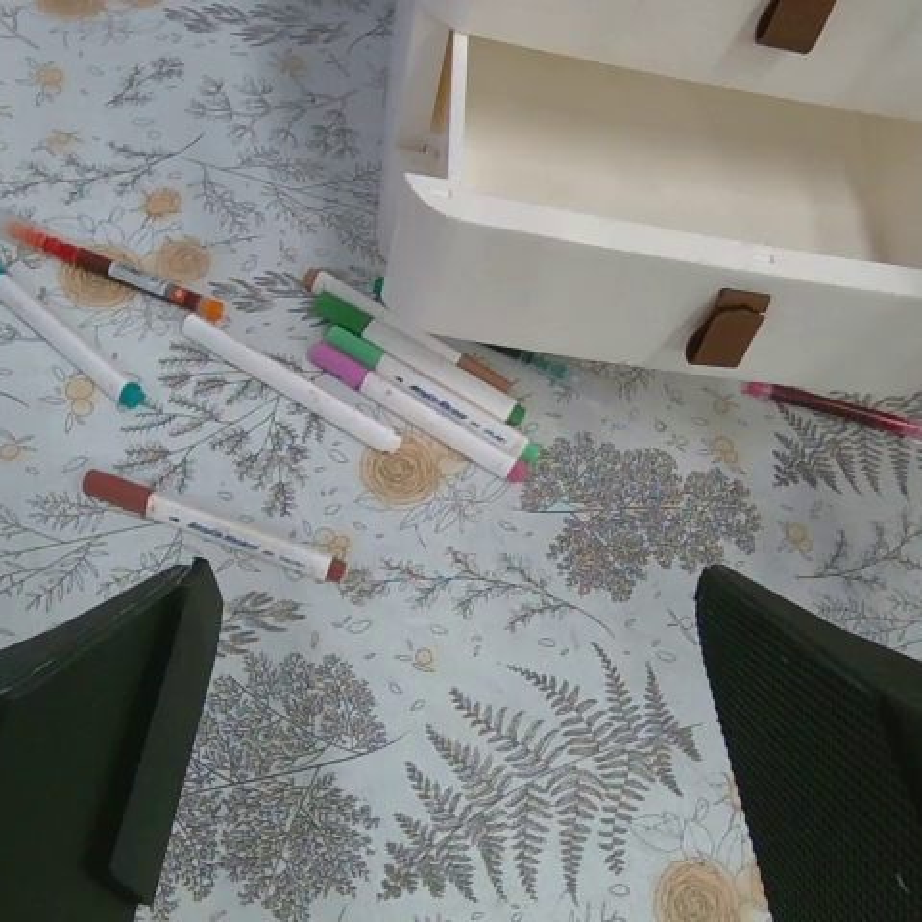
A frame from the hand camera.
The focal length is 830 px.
Q1. Left or right: which direction should I push the organizer at 673,158 to close its gap with the photo's centre line?
A. right B. left
A1. B. left

Q2. In a left-to-right scan of the image, is the organizer at 673,158 met after or before the midpoint?
A. after B. before
A2. A. after

